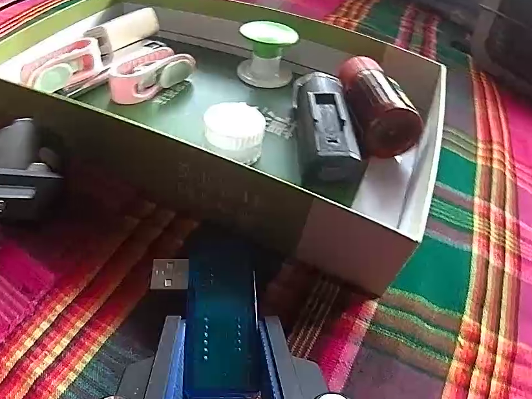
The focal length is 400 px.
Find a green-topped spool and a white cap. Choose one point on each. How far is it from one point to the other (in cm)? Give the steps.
Green-topped spool: at (268, 38), depth ≈ 20.5 cm
White cap: at (236, 129), depth ≈ 16.9 cm
Gap across the image ≈ 6.7 cm
Depth gap = 20.5 - 16.9 = 3.6 cm
Total distance = sqrt(gap across the image^2 + depth gap^2) = sqrt(6.7^2 + 3.6^2) = 7.6 cm
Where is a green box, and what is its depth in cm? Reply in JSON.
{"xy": [357, 234], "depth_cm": 12.6}
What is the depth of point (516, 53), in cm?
25.0
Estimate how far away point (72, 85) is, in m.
0.204
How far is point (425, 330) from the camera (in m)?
0.133
